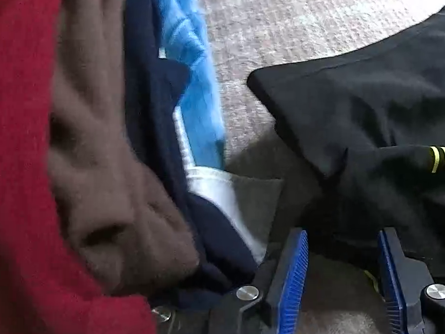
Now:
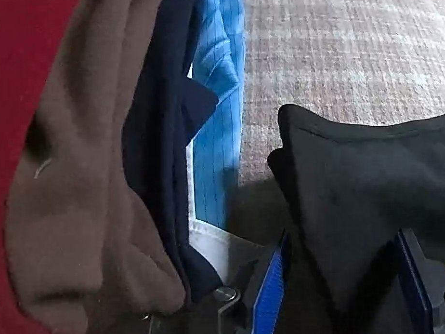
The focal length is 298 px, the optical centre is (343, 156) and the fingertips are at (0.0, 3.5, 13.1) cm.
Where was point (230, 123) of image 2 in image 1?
[207, 84]
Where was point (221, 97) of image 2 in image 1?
[193, 65]
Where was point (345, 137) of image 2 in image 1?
[310, 71]
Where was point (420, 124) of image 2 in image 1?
[375, 46]
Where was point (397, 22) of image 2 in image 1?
out of view
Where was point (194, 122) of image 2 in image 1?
[176, 91]
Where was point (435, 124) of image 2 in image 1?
[389, 43]
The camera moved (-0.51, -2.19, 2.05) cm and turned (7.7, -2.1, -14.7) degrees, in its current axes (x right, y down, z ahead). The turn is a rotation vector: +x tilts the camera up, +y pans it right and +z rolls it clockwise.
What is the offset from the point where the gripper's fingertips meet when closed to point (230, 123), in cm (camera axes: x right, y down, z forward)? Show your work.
Same point in image 1: (207, 84)
Lens distortion: too large to triangulate
Depth by eye: about 14.3 cm
Right of the camera: about -5.7 cm
Down from the camera: about -1.7 cm
From the fingertips = (right, down, depth) - fingertips = (-5.7, -1.7, 14.3) - (0.0, 3.5, 13.1) = (-5.7, -5.2, 1.2) cm
Is that point where the fingertips would close? no
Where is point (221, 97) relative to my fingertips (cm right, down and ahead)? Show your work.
Same point in image 1: (193, 65)
Lens distortion: too large to triangulate
Depth by eye: about 14.4 cm
Right of the camera: about -6.4 cm
Down from the camera: about -3.1 cm
From the fingertips = (right, down, depth) - fingertips = (-6.4, -3.1, 14.4) - (0.0, 3.5, 13.1) = (-6.4, -6.6, 1.3) cm
Is that point where the fingertips would close? no
